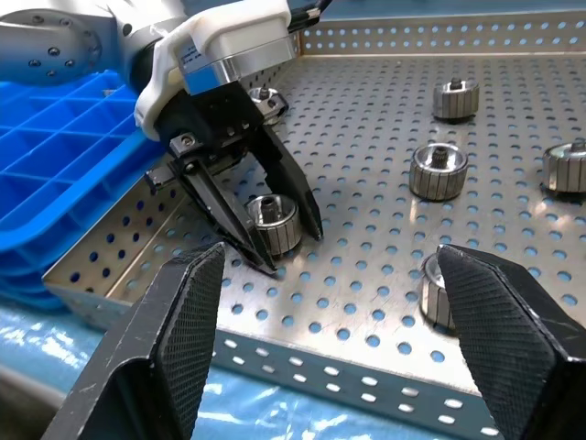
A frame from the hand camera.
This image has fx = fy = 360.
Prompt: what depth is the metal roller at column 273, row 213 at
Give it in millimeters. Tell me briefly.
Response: In camera coordinates, the metal roller at column 273, row 213 has a depth of 220 millimeters.

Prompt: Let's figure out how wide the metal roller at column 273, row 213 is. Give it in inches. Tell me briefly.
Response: Edge to edge, the metal roller at column 273, row 213 spans 1.1 inches.

